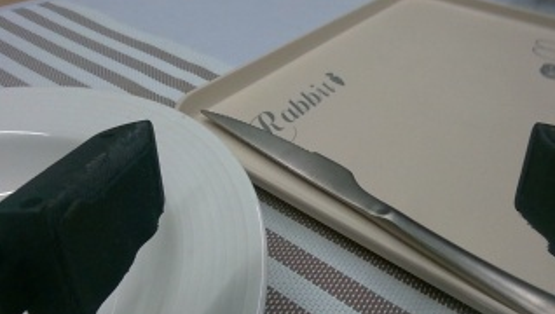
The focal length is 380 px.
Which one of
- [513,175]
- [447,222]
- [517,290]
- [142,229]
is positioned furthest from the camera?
[513,175]

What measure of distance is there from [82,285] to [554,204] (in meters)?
0.087

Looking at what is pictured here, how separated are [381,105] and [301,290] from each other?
0.150m

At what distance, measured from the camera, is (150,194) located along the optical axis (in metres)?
0.085

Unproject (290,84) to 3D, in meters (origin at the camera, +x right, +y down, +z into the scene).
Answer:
(0.010, -0.052, 0.272)

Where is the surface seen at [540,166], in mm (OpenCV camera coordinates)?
(53, 2, 72)

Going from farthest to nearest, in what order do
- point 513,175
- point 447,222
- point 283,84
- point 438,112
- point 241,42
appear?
point 241,42 > point 283,84 > point 438,112 > point 513,175 > point 447,222

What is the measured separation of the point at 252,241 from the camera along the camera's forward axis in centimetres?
12.9

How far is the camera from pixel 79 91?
0.656 feet

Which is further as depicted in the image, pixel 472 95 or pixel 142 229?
pixel 472 95

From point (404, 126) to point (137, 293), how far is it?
0.176 m

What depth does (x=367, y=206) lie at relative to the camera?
176 millimetres

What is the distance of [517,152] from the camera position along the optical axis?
21.8 cm

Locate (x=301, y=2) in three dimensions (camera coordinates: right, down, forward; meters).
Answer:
(0.027, -0.176, 0.426)

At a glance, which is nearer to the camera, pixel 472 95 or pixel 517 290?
pixel 517 290

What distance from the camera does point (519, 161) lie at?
211mm

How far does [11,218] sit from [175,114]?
0.420ft

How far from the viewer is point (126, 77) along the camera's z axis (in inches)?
10.99

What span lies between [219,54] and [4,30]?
0.182m

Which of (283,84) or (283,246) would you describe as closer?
(283,246)

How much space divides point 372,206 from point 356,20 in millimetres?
250

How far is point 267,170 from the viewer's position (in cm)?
20.2

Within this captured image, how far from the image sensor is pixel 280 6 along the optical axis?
41.6cm
